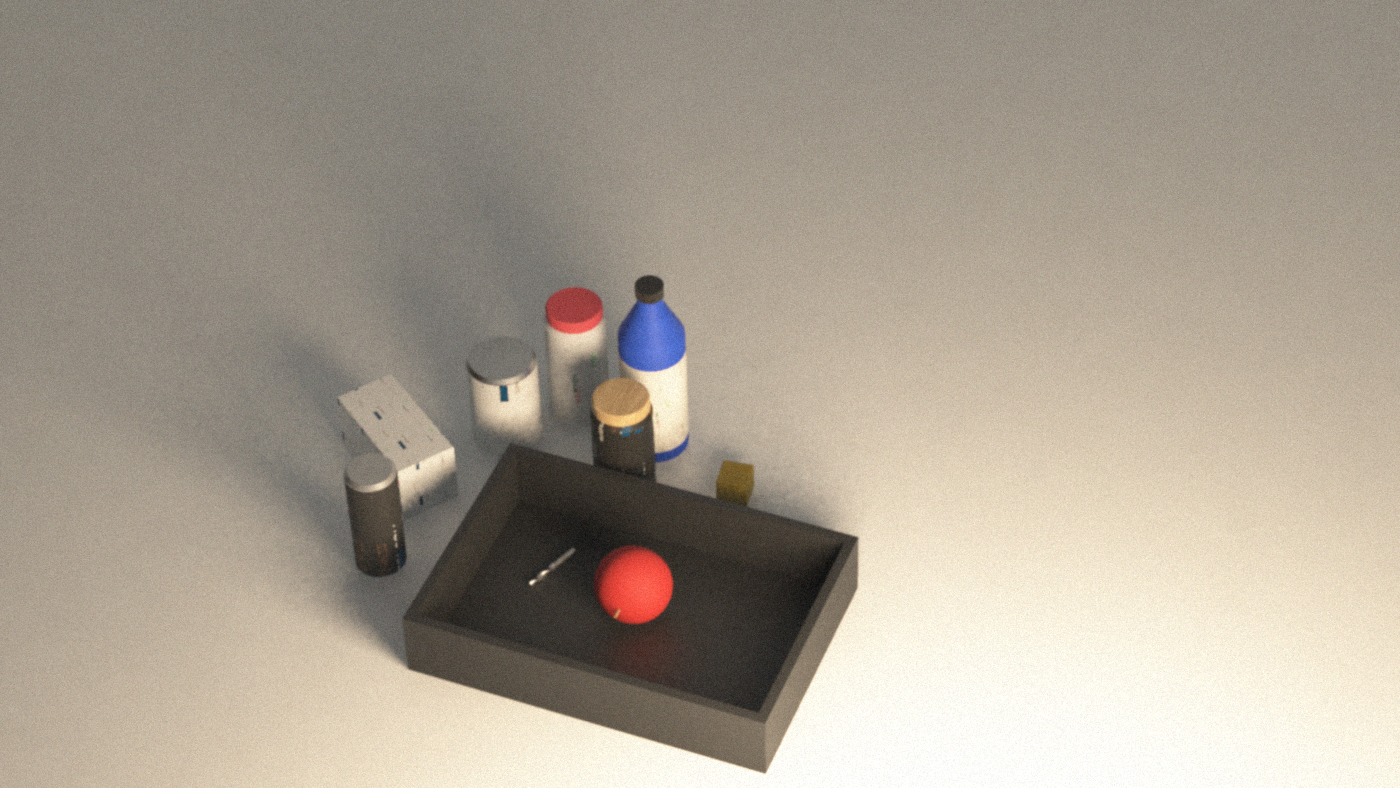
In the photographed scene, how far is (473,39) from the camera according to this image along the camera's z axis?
4.149m

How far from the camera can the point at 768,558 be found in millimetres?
3501

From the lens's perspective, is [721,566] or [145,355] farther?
[145,355]

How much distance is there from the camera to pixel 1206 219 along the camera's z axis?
388.6 centimetres

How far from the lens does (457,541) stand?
11.322 ft

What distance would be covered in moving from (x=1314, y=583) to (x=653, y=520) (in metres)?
0.671

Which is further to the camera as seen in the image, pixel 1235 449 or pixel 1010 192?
pixel 1010 192

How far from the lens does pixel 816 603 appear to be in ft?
11.090

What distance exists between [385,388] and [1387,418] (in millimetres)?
1056

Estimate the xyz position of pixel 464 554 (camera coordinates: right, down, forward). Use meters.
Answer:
(-0.236, 0.161, 3.471)

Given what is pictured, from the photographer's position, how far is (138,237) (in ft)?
12.810

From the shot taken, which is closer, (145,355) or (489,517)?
(489,517)

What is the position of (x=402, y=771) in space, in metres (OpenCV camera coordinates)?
(-0.287, 0.364, 3.336)

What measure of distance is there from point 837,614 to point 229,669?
0.607 metres

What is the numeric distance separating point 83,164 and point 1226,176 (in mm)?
1314

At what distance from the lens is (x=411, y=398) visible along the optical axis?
3.604m

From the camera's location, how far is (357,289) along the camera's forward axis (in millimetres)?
3834
